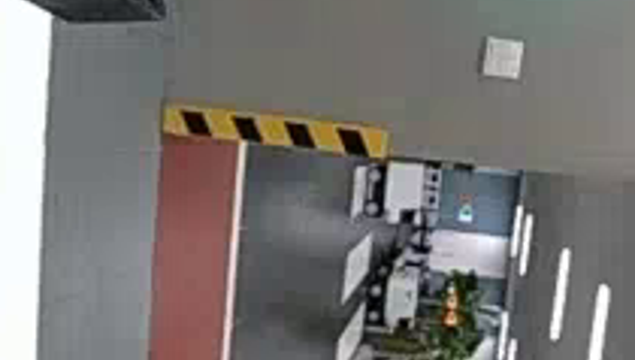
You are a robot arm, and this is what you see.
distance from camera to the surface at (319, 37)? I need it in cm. 228.5 centimetres.
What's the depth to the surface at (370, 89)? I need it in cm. Roughly 225.0 centimetres from the viewpoint.
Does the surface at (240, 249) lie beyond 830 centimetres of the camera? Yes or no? no
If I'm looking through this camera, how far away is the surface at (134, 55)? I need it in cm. The surface at (134, 55) sits about 219.3 centimetres away.
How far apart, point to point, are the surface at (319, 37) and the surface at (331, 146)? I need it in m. ~0.373 metres
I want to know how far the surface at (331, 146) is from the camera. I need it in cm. Close to 228.6 centimetres.
